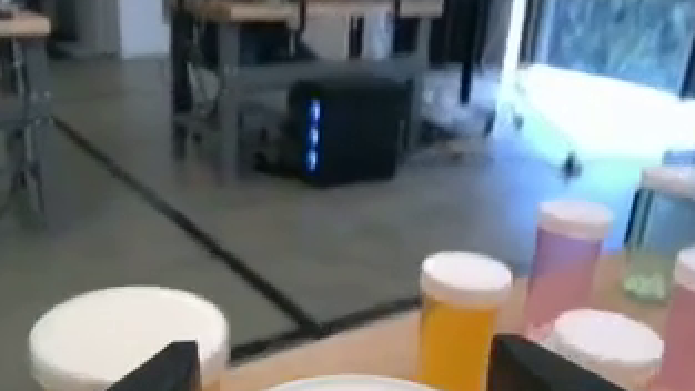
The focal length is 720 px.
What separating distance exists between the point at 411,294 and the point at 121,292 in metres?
2.242

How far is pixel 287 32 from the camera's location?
3.362 metres

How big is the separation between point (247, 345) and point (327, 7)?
184.7cm

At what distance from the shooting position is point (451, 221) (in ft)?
9.987

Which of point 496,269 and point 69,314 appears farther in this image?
point 496,269

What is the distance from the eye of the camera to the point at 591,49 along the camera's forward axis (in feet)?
17.214

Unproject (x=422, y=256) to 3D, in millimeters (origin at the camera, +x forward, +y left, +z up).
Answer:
(2697, -271, -230)

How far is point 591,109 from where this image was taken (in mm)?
4911

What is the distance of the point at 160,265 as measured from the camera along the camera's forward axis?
2450 millimetres

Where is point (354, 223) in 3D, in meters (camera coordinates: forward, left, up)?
(2.941, -0.019, -0.116)

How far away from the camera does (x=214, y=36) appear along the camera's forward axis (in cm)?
330.2

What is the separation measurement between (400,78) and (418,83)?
0.170 metres

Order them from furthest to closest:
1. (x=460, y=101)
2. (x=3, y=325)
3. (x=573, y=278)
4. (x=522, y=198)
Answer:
(x=460, y=101) → (x=522, y=198) → (x=3, y=325) → (x=573, y=278)

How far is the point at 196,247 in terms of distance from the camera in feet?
8.577

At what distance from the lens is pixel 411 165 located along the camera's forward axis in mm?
3736

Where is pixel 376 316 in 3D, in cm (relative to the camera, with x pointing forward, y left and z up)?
(221.5, -8.3, -37.4)

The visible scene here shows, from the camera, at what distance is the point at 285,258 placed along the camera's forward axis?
8.480 ft

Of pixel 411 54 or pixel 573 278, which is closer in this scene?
pixel 573 278

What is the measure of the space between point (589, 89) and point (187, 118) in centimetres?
299.4

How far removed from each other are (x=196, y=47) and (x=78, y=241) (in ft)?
4.085

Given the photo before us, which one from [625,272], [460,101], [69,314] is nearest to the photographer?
[69,314]

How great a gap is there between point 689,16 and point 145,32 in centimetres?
361.0
